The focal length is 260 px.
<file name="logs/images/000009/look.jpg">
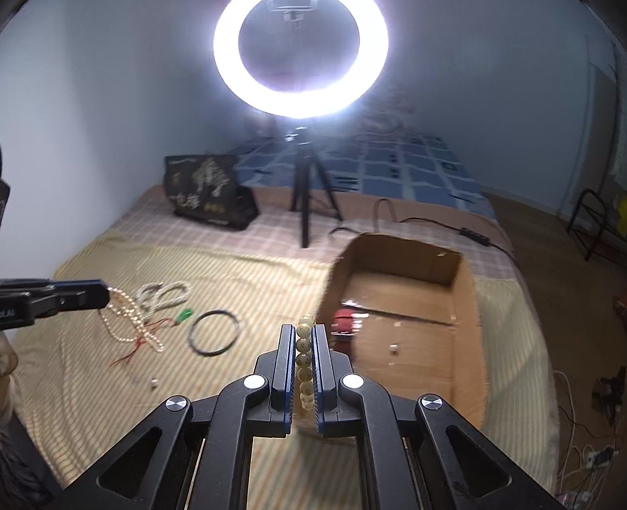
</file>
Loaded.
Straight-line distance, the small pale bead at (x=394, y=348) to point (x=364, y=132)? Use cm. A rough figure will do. Approximately 102 cm.
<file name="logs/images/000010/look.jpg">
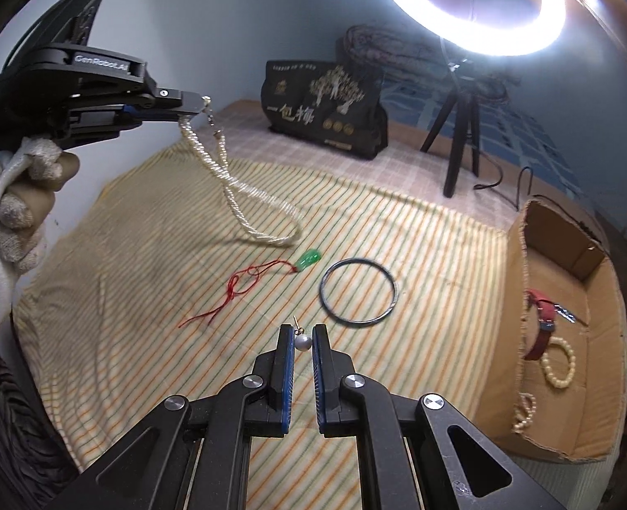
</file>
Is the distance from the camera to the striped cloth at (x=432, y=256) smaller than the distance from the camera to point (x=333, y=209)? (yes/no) Yes.
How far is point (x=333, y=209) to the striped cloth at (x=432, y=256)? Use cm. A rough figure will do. Approximately 13 cm.
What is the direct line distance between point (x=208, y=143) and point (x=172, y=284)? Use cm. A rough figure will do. Approximately 34 cm.
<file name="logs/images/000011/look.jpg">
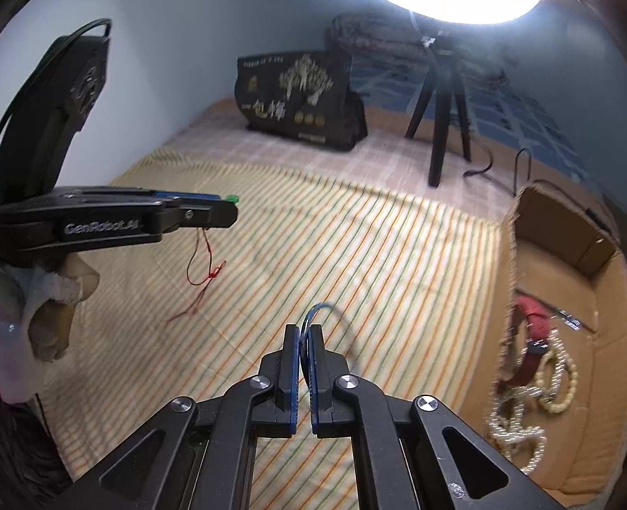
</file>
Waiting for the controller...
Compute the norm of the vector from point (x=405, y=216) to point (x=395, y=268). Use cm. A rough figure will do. Approximately 7 cm.
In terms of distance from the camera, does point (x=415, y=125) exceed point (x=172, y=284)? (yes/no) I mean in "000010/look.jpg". Yes.
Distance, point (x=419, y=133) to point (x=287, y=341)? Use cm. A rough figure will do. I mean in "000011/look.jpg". Approximately 42 cm.
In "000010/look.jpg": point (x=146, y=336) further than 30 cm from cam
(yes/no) No.
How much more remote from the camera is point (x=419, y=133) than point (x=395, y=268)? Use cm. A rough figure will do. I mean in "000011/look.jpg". Approximately 16 cm.
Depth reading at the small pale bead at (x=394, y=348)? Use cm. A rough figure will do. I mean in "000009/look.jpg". Approximately 28 cm.
